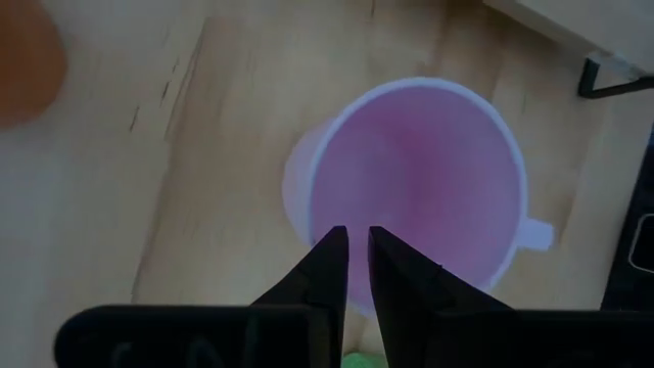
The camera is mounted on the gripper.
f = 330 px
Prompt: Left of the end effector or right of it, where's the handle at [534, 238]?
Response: From what I can see, right.

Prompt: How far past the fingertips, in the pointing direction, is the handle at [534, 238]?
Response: About 12.5cm, forward only.

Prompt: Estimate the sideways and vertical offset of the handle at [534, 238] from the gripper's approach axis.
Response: Go 14.6cm right and 6.7cm down.

